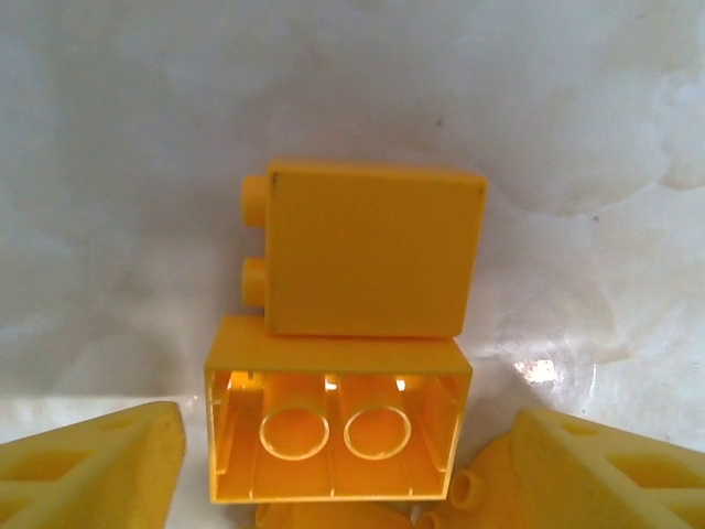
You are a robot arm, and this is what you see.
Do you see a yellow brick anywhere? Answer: Yes
